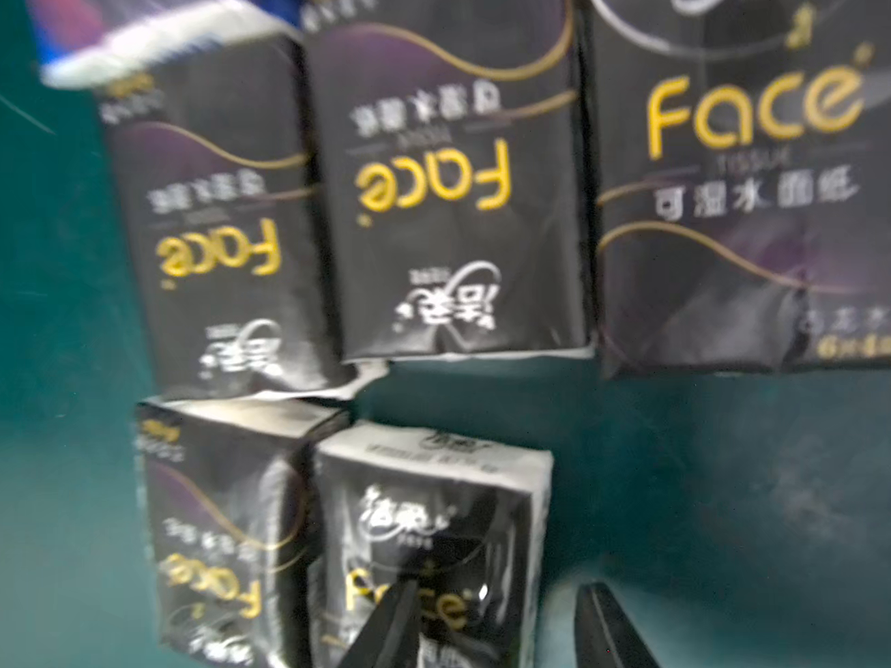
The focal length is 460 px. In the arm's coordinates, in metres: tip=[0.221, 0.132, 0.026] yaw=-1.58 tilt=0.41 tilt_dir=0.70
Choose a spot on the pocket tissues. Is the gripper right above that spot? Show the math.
Pocket tissues: at (427, 188)
Where the gripper would land: (477, 622)
Error right in the image ≈ -0.007 m
Error up in the image ≈ 0.080 m
Image right, in the arm's axes = (cos(yaw), sin(yaw)) = (cos(-1.58), sin(-1.58)) = (-0.009, -1.000)
Image up, in the arm's axes = (-sin(yaw), cos(yaw)) = (1.000, -0.009)
Move = error right × image right + error up × image up = -0.007 × (-0.009, -1.000) + 0.080 × (1.000, -0.009) = (0.080, 0.006) m
Goal = tip + move = (0.221, 0.132) + (0.080, 0.006) = (0.301, 0.138) m
Length of the move = √(0.080² + 0.006²) = 0.080 m
Lined up (within 0.02 m)? 0.080 ≥ 0.02, so no
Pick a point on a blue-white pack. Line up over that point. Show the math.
Blue-white pack: at (144, 20)
Where the gripper would land: (477, 622)
Error right in the image ≈ -0.057 m
Error up in the image ≈ 0.107 m
Image right, in the arm's axes = (cos(yaw), sin(yaw)) = (cos(-1.58), sin(-1.58)) = (-0.009, -1.000)
Image up, in the arm's axes = (-sin(yaw), cos(yaw)) = (1.000, -0.009)
Move = error right × image right + error up × image up = -0.057 × (-0.009, -1.000) + 0.107 × (1.000, -0.009) = (0.108, 0.056) m
Goal = tip + move = (0.221, 0.132) + (0.108, 0.056) = (0.329, 0.188) m
Length of the move = √(0.108² + 0.056²) = 0.122 m
Lined up before the move (within 0.02 m)? 0.122 ≥ 0.02, so no
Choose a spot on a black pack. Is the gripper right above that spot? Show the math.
Black pack: at (769, 168)
Where the gripper would land: (477, 622)
Error right in the image ≈ 0.043 m
Error up in the image ≈ 0.079 m
Image right, in the arm's axes = (cos(yaw), sin(yaw)) = (cos(-1.58), sin(-1.58)) = (-0.009, -1.000)
Image up, in the arm's axes = (-sin(yaw), cos(yaw)) = (1.000, -0.009)
Move = error right × image right + error up × image up = 0.043 × (-0.009, -1.000) + 0.079 × (1.000, -0.009) = (0.079, -0.044) m
Goal = tip + move = (0.221, 0.132) + (0.079, -0.044) = (0.300, 0.088) m
Length of the move = √(0.079² + (-0.044)²) = 0.090 m
Lined up (within 0.02 m)? 0.090 ≥ 0.02, so no
